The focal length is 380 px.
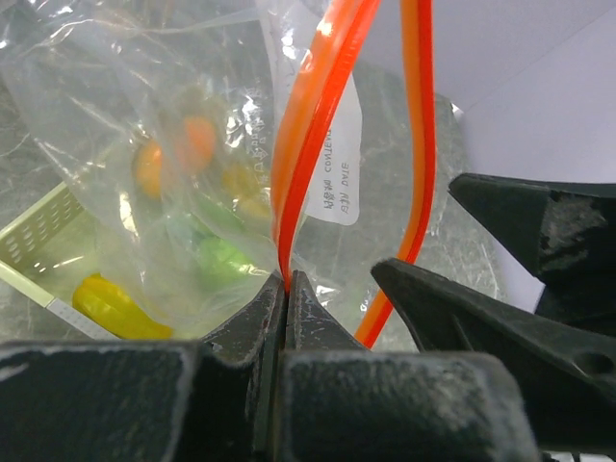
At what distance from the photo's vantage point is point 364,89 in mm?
769

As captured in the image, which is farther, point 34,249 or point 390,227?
point 390,227

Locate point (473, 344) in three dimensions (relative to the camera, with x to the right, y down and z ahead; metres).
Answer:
(0.061, 0.041, 0.138)

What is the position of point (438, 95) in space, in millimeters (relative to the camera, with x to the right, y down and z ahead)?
(324, -339, 923)

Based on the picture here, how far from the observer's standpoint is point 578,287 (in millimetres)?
184

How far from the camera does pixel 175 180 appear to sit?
0.444 m

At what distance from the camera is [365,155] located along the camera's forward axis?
69.6cm

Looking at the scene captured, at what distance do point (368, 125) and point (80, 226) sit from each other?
20.89 inches

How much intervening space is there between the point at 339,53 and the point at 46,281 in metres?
0.389

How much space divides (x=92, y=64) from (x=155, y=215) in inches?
8.49

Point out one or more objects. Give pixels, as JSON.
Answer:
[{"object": "bag", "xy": [144, 106]}]

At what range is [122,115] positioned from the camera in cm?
45.8

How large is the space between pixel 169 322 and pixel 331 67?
0.341 m

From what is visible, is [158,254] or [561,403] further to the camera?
[158,254]

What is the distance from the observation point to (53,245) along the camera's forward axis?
0.380 metres

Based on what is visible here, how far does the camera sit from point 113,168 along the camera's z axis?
427 millimetres

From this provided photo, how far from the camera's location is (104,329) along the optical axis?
1.004 feet

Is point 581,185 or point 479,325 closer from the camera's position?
point 479,325
